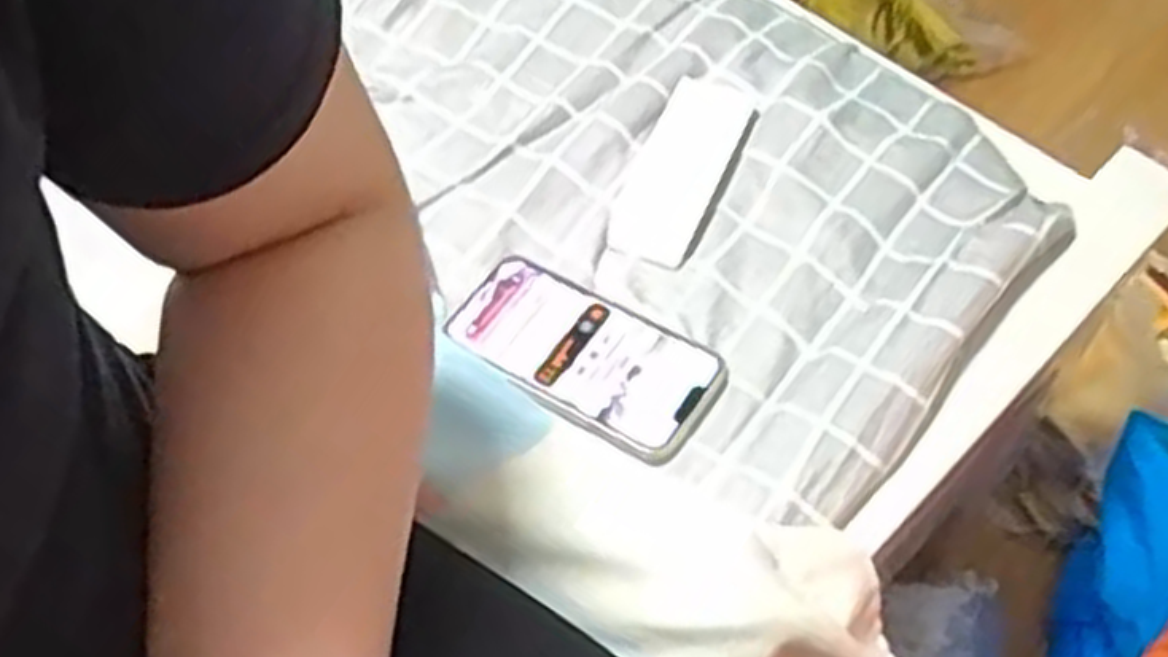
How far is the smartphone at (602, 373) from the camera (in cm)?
65.1
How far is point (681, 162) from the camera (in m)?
0.700
